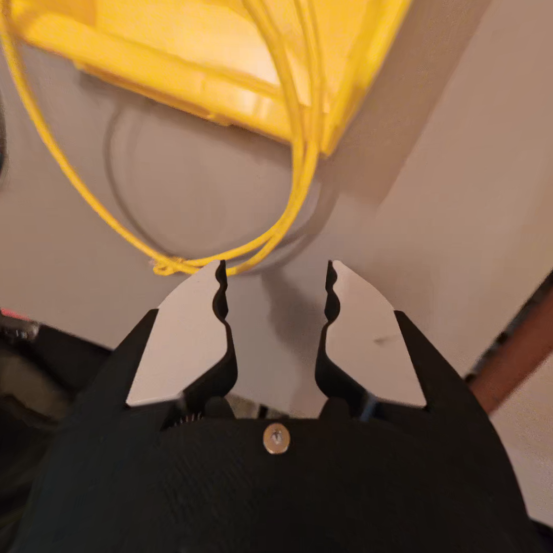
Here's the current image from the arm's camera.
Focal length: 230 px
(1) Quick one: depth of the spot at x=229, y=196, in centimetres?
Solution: 18.0 cm or so.
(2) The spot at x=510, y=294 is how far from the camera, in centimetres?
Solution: Roughly 16.7 cm.
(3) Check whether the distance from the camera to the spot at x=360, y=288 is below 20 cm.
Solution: Yes
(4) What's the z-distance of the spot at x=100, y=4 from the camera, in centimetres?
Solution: 14.7 cm, roughly.
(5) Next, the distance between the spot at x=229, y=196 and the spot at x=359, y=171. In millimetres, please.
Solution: approx 96 mm
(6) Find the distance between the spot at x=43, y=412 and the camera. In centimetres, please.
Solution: Its depth is about 33.2 cm.
